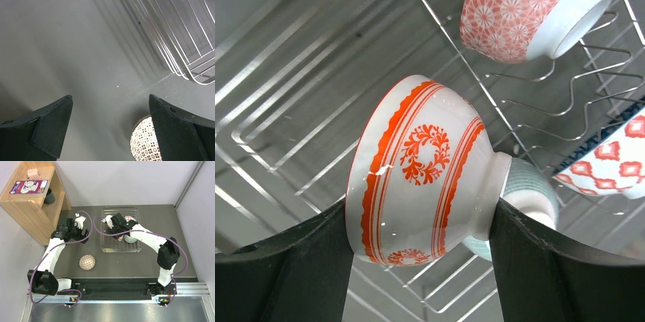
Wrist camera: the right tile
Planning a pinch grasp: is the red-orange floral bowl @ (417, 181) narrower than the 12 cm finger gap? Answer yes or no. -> Yes
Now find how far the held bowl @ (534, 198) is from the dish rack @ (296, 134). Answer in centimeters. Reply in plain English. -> Measured point to point, the dish rack @ (296, 134) and the held bowl @ (534, 198) are 22.6 cm apart.
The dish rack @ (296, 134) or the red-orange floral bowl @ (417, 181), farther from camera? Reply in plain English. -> Of the dish rack @ (296, 134) and the red-orange floral bowl @ (417, 181), the more remote from the camera is the dish rack.
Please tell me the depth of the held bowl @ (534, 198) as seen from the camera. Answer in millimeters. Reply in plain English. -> Looking through the camera, the held bowl @ (534, 198) is about 231 mm away.
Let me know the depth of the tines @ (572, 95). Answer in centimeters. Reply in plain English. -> The tines @ (572, 95) lies at roughly 29.5 cm from the camera.
